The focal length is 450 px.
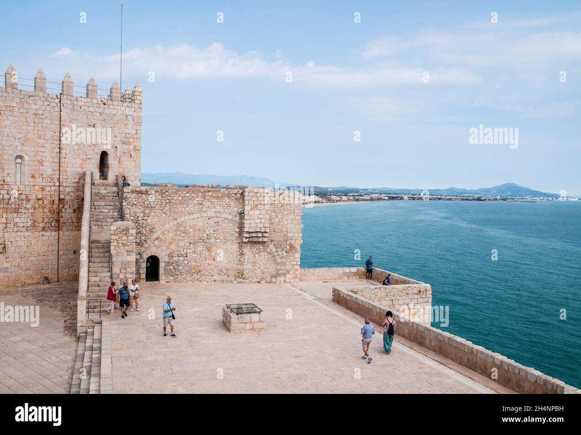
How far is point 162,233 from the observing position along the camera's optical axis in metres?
21.2

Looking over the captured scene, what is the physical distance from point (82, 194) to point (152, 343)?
1283cm

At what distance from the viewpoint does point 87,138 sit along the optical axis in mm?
23302

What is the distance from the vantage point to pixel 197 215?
21.7 meters

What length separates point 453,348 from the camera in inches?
504

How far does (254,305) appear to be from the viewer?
15.8m

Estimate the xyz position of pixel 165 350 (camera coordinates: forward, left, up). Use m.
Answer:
(12.91, 3.60, -3.82)

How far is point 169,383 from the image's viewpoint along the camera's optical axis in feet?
35.3

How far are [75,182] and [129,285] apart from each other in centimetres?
906

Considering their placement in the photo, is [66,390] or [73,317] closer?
[66,390]

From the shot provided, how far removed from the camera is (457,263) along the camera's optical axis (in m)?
59.1

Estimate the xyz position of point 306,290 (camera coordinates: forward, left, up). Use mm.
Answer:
(21955, -781, -3550)

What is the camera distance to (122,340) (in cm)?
1367

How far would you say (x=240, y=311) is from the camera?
15.3m

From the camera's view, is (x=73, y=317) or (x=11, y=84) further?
(x=11, y=84)

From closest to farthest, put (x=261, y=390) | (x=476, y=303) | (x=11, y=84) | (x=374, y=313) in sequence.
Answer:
(x=261, y=390) → (x=374, y=313) → (x=11, y=84) → (x=476, y=303)

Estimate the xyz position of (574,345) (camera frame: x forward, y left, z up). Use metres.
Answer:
(30.19, -19.05, -8.61)

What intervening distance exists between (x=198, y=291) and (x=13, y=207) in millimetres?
10185

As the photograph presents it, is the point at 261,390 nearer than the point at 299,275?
Yes

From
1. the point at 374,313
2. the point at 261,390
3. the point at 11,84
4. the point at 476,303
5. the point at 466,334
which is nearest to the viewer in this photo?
the point at 261,390

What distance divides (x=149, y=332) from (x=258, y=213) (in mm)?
9053

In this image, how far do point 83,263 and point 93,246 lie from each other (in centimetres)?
195

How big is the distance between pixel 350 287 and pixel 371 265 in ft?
8.50
